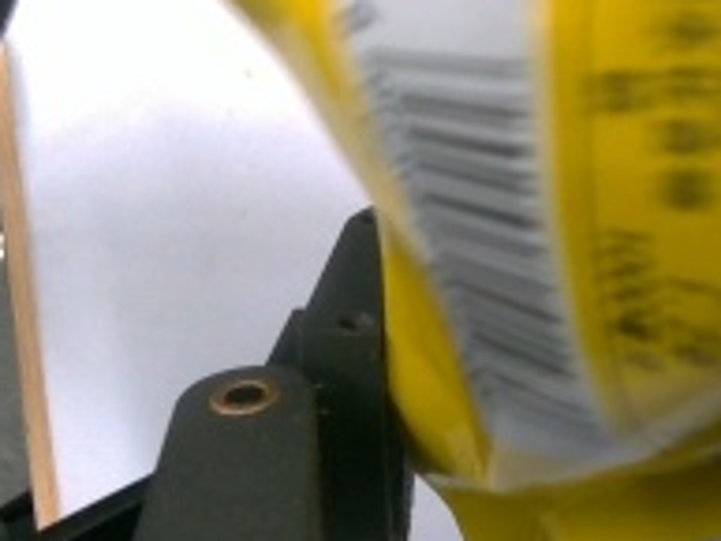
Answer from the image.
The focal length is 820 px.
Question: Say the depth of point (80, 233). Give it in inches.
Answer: about 9.2 in

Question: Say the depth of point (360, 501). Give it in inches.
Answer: about 3.2 in

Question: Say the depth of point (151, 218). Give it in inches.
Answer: about 9.1 in

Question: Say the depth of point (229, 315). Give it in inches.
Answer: about 8.1 in

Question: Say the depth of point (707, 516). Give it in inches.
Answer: about 2.8 in

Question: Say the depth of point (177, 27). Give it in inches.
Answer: about 11.2 in

